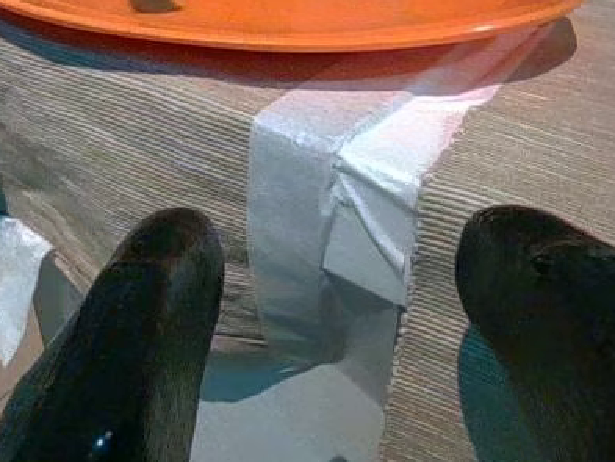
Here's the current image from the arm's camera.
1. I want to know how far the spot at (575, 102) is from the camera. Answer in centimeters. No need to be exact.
Roughly 17 cm
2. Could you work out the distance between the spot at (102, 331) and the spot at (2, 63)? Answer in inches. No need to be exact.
Roughly 6 in
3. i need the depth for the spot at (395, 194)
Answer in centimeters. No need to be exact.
Roughly 14 cm
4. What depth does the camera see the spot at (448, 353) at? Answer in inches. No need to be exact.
Roughly 6 in
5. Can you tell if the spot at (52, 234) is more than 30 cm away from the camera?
No
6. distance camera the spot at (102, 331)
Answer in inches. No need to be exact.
Roughly 3 in
